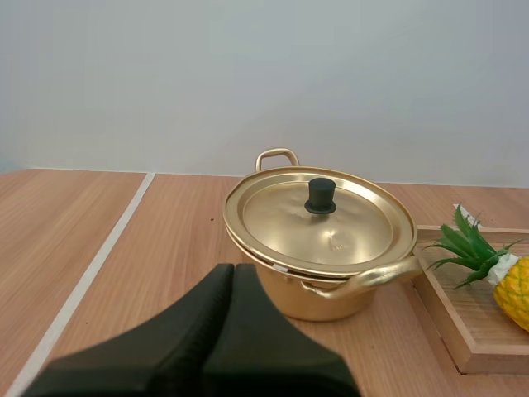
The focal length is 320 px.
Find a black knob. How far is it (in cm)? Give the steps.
Pixel: (320, 203)
Endpoints: (320, 178), (320, 213)
Size in the image = 213 − 178 = 35 px
True size ≈ 3.2 cm
Depth = focal length × true size / size in the image = 320 × 3.2 / 35 = 29.3 cm
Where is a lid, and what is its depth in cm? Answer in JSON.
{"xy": [312, 221], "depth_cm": 27.2}
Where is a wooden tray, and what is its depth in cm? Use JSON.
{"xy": [483, 341], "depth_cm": 25.6}
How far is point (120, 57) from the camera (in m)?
0.403
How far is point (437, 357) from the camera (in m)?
0.250
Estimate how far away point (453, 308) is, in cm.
26.3
